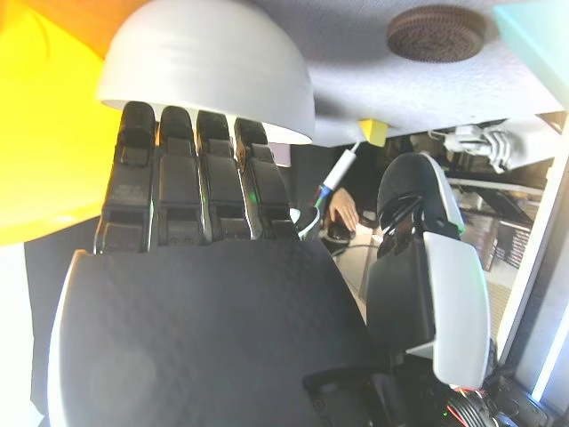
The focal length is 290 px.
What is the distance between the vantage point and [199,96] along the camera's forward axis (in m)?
0.107

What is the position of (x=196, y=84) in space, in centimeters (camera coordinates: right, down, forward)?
(-3.4, -5.5, 10.7)

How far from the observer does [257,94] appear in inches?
4.55

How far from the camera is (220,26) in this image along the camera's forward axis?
0.111 metres

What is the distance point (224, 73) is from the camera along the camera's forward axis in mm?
109

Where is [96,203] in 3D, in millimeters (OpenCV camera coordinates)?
(-144, -20, 211)

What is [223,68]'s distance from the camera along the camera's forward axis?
0.109 metres

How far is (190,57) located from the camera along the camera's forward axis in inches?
4.21

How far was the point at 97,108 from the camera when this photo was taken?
0.688 feet

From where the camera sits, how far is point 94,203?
0.690 ft

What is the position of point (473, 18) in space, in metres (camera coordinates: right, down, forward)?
(0.080, -0.090, 0.113)

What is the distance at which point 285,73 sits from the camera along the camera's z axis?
0.125 m
